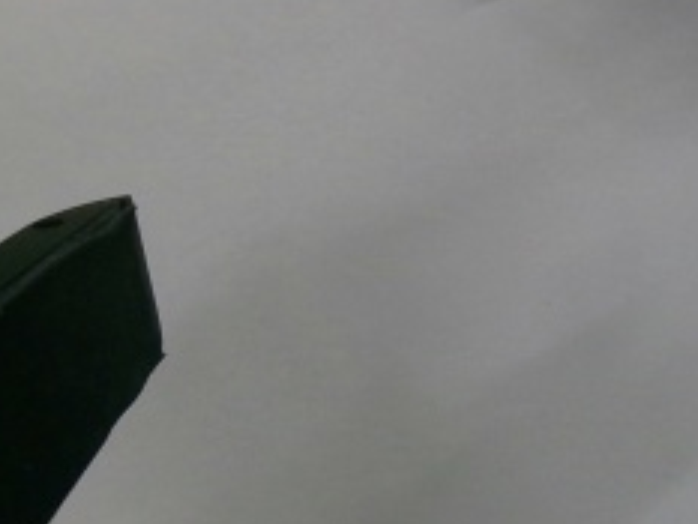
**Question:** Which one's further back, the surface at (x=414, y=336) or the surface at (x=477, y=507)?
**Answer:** The surface at (x=414, y=336)

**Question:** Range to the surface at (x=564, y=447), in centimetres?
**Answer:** 15.3 centimetres

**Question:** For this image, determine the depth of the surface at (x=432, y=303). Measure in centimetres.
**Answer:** 18.1 centimetres

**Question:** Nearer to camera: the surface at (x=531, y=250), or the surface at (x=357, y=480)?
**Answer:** The surface at (x=357, y=480)

